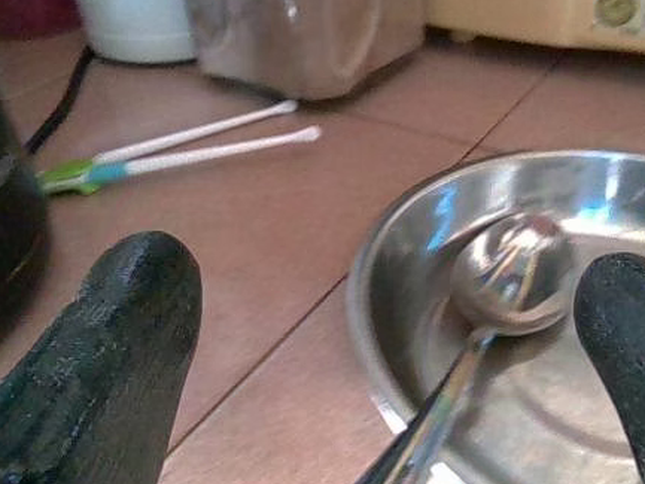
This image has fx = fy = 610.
How far is point (40, 6) located from point (249, 42)? Use cm. Number only.
Answer:
21.3
Estimate how far from the lens point (78, 118) is. Use cm. Number only.
Answer:
35.2
Point (81, 253) vs point (531, 97): is the first one farther from the camera? Return a boolean.
Answer:
False
